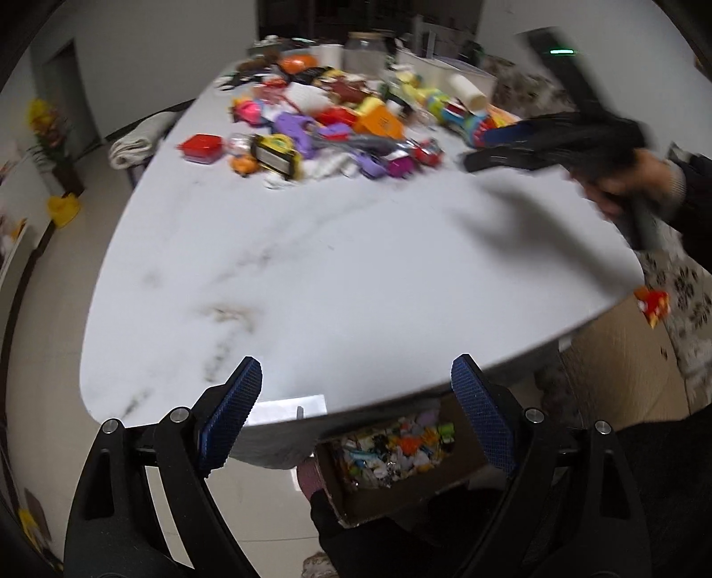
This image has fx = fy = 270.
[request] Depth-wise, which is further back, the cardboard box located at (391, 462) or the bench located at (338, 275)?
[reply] the cardboard box
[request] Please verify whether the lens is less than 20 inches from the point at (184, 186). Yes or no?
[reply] yes
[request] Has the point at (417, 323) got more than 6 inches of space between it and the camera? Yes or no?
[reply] yes
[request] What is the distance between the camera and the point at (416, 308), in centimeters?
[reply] 21 centimeters
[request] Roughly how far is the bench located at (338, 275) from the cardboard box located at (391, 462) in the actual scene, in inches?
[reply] 26 inches
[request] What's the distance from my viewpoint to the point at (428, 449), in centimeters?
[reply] 67 centimeters
